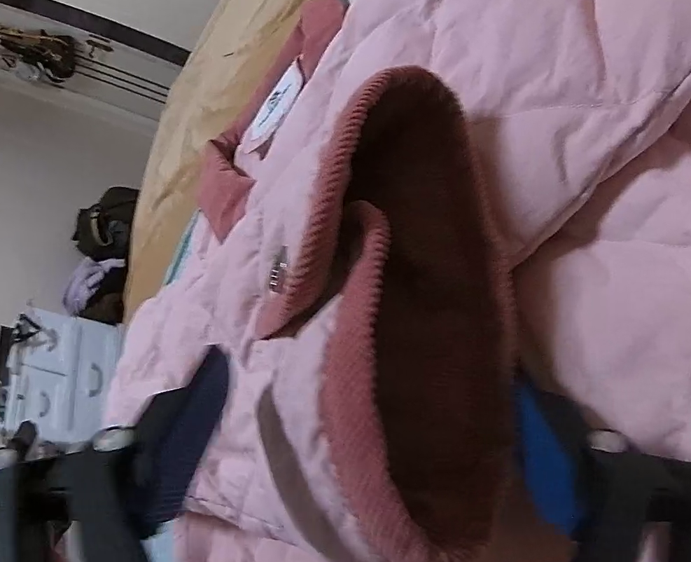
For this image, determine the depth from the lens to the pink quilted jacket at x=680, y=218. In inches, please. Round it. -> 4 inches
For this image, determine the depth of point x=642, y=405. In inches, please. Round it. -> 4 inches
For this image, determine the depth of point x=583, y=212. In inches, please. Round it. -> 5 inches
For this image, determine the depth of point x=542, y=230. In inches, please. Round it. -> 5 inches
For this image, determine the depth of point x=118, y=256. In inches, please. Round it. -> 75 inches
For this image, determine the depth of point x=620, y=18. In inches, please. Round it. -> 4 inches
